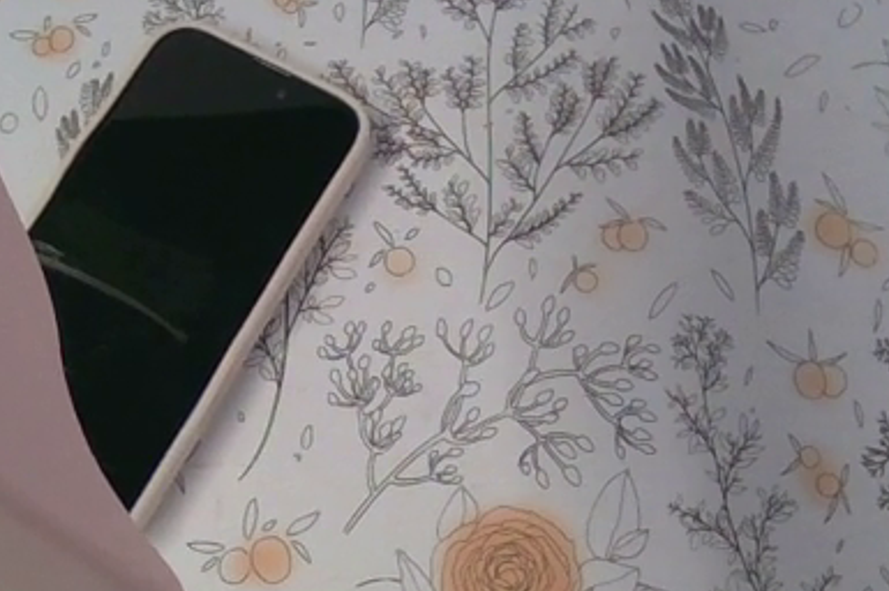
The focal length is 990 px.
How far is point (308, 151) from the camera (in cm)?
29.0
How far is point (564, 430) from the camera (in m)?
0.281
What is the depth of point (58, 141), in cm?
30.5
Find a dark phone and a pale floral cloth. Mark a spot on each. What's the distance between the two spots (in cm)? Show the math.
Dark phone: pixel (206, 169), depth ≈ 28.9 cm
Pale floral cloth: pixel (818, 331), depth ≈ 28.8 cm
Gap across the image ≈ 18.4 cm
Depth gap = 28.9 − 28.8 = 0.1 cm
Straight-line distance = √(gap across the image² + depth gap²) = √(18.4² + 0.1²) = 18.4 cm
